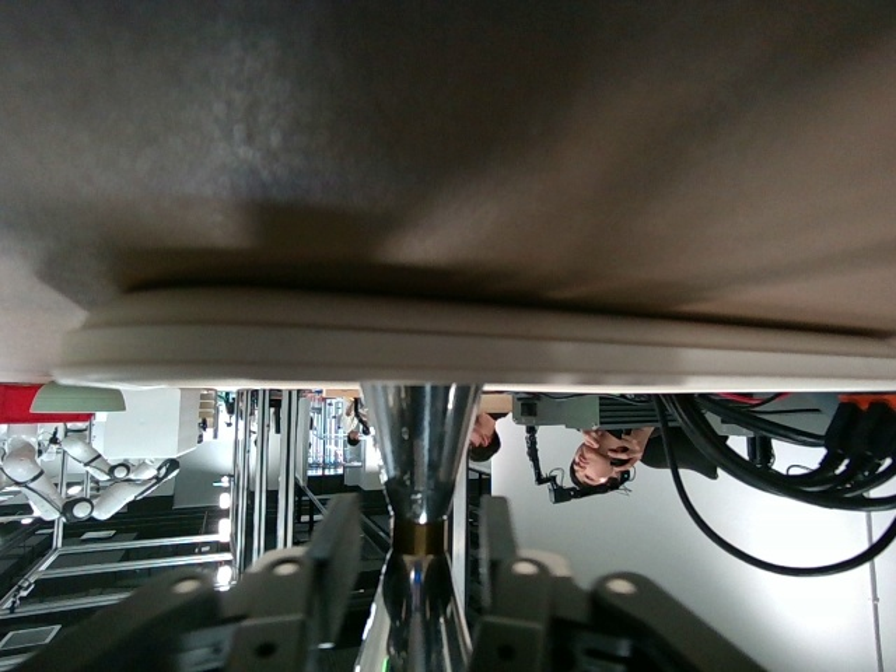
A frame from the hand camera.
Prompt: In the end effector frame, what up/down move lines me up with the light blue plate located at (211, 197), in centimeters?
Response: No light blue plate in this image.

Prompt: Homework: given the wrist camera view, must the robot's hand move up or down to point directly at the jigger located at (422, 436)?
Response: up

